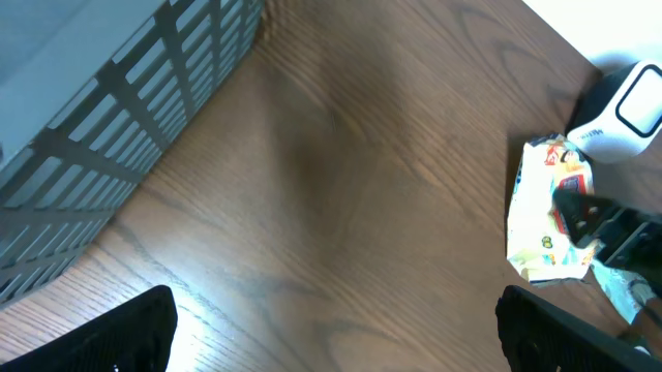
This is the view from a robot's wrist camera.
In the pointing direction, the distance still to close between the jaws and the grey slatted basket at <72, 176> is 9.6 centimetres.
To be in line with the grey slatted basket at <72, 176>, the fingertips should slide 14.3 centimetres to the left.
